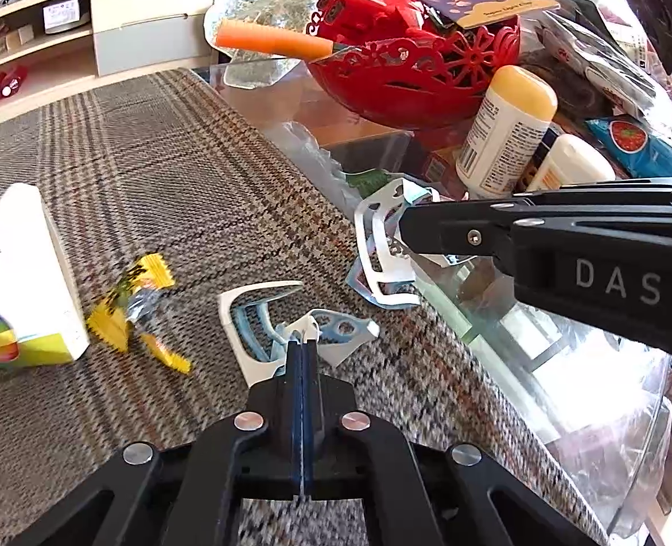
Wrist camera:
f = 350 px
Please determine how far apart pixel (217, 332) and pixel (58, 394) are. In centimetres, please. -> 7.7cm or so.
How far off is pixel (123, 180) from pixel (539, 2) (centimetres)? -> That's roughly 36.1cm.
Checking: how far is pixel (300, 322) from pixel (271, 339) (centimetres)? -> It comes to 1.4cm.
